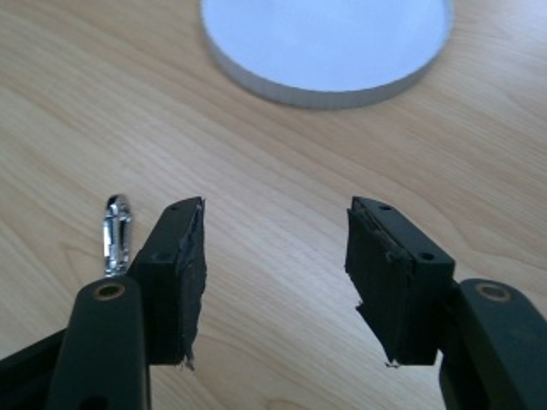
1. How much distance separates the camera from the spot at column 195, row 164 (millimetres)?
About 214 millimetres.
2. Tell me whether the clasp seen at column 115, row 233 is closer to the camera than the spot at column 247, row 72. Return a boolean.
True
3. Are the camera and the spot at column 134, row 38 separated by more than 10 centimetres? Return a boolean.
True
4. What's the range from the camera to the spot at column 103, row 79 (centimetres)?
About 24 centimetres.
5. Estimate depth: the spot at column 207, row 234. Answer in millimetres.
About 196 millimetres.
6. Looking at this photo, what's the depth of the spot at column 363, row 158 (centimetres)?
About 22 centimetres.
